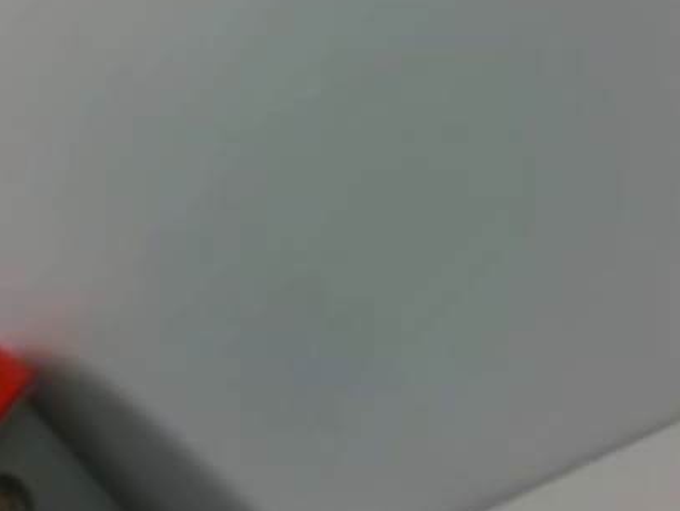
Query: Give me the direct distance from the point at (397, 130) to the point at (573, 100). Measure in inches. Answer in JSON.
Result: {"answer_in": 2.6}
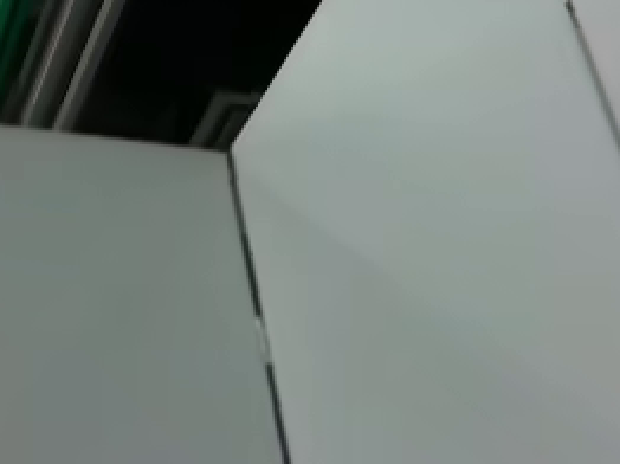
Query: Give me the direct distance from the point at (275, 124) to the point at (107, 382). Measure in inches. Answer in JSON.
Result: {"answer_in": 10.3}
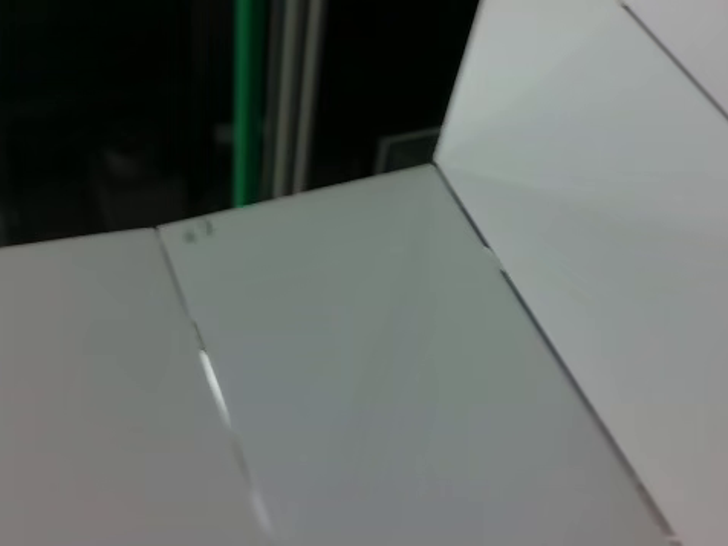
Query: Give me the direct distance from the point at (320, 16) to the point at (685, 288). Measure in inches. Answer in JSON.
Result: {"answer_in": 77.2}
